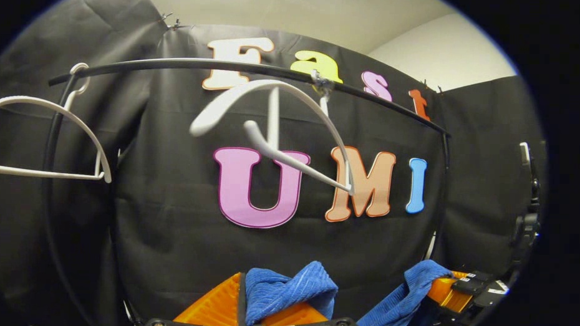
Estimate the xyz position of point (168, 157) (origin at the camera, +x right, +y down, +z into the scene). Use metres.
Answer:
(-0.375, -0.028, 0.536)

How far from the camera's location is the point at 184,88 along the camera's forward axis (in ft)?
1.921

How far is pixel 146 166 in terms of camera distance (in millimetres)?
500

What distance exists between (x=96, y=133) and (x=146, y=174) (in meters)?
0.228

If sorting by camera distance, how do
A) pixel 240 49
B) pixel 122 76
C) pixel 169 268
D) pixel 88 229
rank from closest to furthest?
pixel 88 229 < pixel 122 76 < pixel 169 268 < pixel 240 49

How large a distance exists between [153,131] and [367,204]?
801mm

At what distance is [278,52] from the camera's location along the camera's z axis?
2.325 ft

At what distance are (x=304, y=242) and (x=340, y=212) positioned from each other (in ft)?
0.548

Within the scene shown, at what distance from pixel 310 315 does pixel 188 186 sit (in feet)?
1.883

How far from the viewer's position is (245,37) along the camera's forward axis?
2.244 ft

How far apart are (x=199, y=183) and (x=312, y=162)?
37.9 cm

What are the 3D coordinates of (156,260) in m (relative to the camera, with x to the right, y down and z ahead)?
(-0.400, 0.341, 0.444)

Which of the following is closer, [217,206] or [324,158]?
[217,206]

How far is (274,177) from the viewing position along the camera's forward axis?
0.639 m

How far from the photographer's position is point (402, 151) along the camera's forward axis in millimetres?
798

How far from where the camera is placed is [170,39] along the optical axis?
1.930 ft

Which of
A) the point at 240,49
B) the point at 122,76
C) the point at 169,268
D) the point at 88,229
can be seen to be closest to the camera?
the point at 88,229

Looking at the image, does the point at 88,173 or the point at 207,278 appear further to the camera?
the point at 207,278

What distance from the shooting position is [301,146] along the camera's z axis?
672mm

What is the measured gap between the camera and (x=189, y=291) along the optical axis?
45.8cm

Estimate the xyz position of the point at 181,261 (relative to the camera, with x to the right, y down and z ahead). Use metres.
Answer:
(-0.326, 0.349, 0.482)

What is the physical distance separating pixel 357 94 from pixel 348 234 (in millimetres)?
562

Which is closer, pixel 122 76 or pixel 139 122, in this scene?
pixel 122 76
